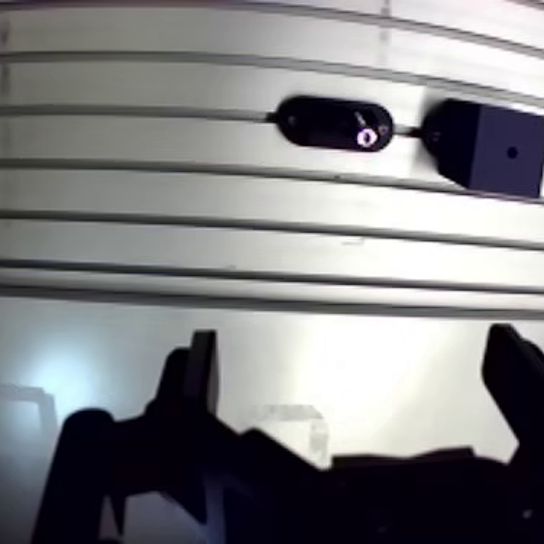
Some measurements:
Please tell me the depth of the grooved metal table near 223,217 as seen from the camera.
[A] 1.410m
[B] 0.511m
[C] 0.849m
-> [B]
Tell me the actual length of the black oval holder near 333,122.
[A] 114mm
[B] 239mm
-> [A]
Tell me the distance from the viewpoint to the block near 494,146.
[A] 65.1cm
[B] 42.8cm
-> [B]
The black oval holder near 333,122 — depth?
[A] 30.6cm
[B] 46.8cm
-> [B]
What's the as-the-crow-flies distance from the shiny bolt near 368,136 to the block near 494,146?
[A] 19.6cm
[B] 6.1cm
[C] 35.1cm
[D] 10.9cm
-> [D]
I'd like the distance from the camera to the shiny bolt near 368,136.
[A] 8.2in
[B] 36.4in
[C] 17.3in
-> [C]
